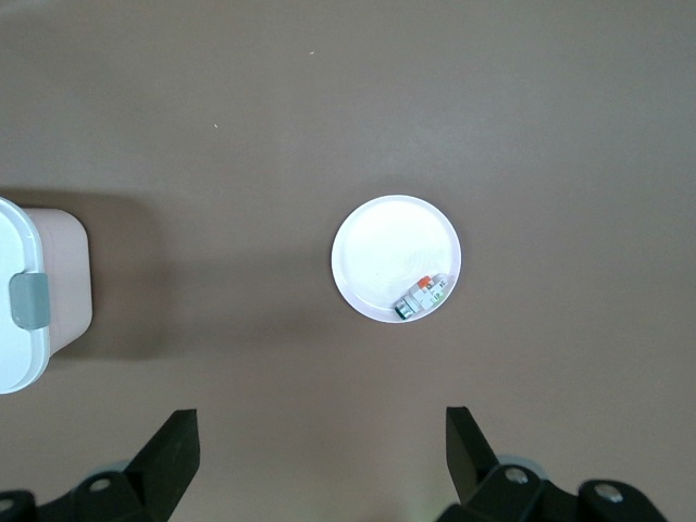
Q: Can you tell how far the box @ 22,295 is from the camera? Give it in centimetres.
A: 47.3 cm
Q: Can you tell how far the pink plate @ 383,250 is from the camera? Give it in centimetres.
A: 61.2 cm
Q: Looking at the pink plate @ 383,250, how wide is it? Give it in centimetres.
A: 18.7 cm
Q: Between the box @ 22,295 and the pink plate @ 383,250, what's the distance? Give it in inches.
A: 17.6 in
